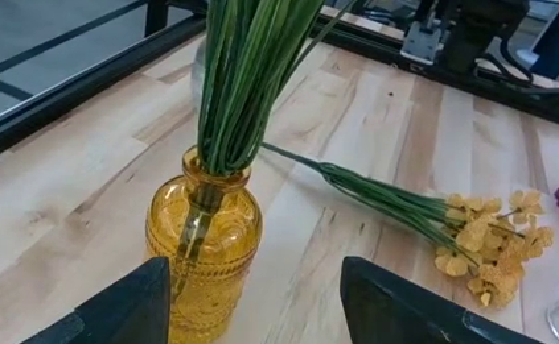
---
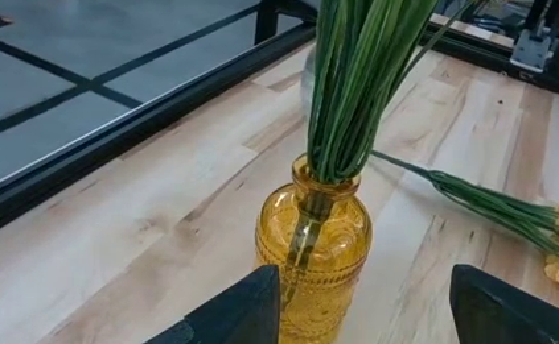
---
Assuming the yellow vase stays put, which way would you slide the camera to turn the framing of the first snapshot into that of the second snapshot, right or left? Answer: left
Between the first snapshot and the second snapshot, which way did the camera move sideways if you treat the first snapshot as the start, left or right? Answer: left
